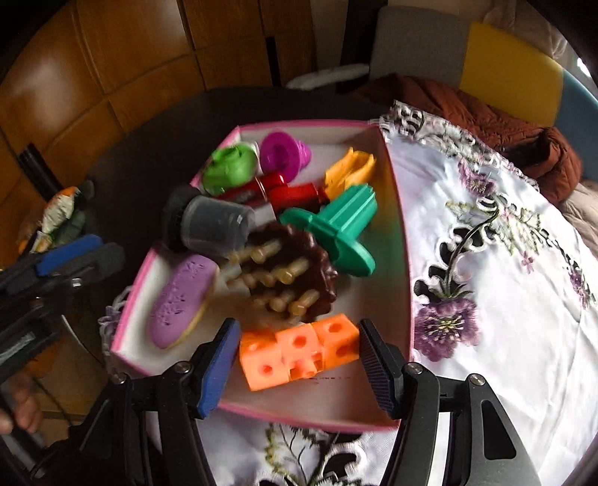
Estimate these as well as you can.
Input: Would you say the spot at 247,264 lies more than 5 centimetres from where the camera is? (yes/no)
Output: yes
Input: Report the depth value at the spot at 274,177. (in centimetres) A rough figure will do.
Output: 19 centimetres
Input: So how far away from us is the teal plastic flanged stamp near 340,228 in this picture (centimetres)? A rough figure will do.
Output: 14 centimetres
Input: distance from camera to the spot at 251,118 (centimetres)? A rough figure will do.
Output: 35 centimetres
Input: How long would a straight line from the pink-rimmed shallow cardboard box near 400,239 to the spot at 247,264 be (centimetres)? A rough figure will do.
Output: 10 centimetres
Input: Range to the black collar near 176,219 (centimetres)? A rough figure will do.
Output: 15 centimetres
